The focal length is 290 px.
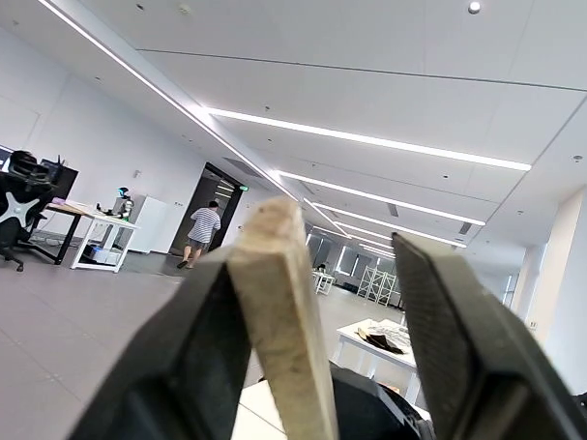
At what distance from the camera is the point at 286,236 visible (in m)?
0.07

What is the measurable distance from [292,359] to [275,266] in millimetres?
27

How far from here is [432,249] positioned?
0.243ft

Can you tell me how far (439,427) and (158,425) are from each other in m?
0.07

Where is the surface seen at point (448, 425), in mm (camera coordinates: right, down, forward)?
(37, 49, 66)

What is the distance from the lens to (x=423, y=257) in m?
0.07

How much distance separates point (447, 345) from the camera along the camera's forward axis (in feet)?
0.21

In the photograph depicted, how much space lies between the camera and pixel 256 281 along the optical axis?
0.228 ft

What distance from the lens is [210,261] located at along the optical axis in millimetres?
74

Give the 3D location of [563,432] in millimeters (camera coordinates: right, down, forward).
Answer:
(44, 35, 43)

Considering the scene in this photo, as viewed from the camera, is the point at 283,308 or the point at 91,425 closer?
the point at 91,425

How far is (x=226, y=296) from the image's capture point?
67 mm

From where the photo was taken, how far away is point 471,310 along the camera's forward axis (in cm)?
6.3

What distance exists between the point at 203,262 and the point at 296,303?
0.03 metres

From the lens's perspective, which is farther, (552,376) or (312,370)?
(312,370)

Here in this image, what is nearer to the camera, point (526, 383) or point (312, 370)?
point (526, 383)

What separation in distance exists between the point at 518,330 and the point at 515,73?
244.6 cm

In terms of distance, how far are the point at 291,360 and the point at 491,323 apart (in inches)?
1.89

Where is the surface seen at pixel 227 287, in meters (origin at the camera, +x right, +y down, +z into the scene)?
(-0.015, 0.016, 0.068)

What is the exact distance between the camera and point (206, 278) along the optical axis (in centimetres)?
6.8
